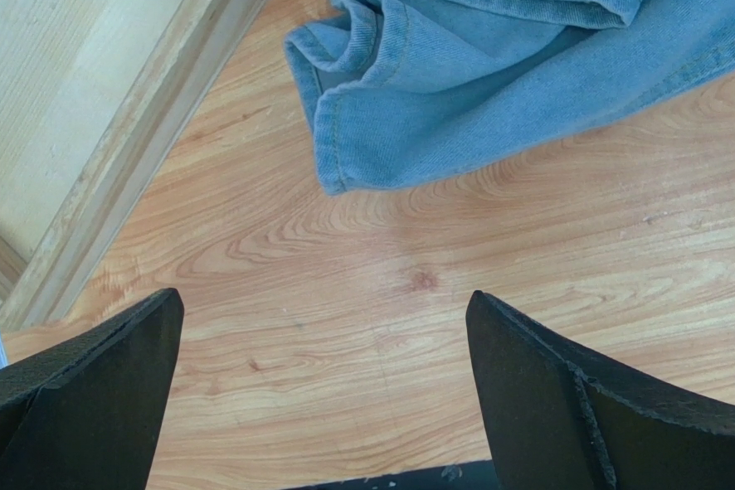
Would the denim garment @ [508, 36] remain out ahead of the end effector after it moves 5 inches forward? Write 1 for yes and 0 for no.
1

Does the denim garment @ [508, 36] appear on the left or right relative to the tool tip? Tell me briefly.
Easy: right.

